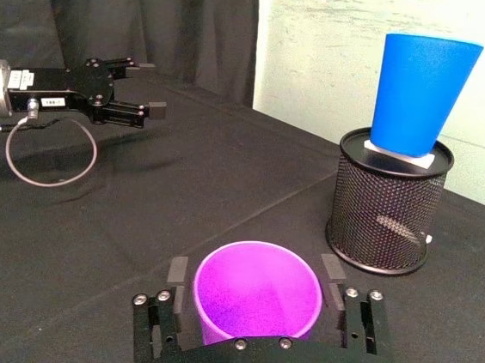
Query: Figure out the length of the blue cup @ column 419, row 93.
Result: 3 inches
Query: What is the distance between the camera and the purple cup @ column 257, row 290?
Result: 7 inches
